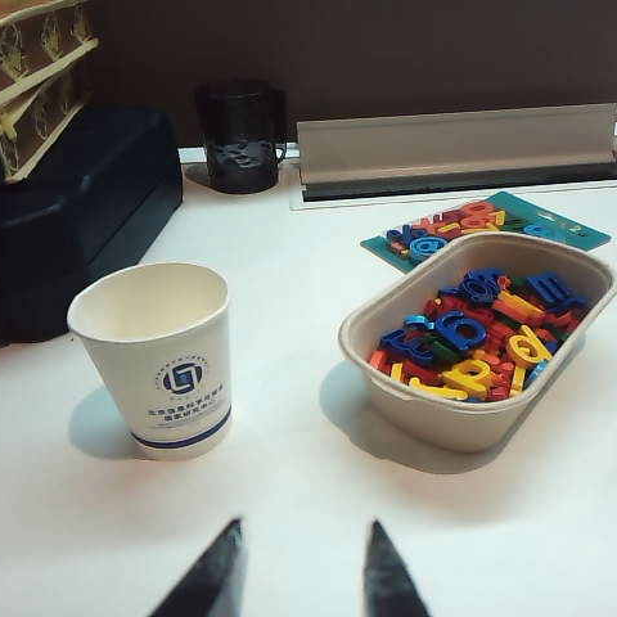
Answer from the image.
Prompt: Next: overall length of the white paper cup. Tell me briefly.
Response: The longest side of the white paper cup is approximately 10.1 cm.

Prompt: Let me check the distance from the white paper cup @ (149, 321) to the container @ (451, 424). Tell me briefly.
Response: From the white paper cup @ (149, 321) to the container @ (451, 424) it is 17.0 cm.

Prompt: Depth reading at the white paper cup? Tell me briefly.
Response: The white paper cup has a depth from the camera of 31.7 cm.

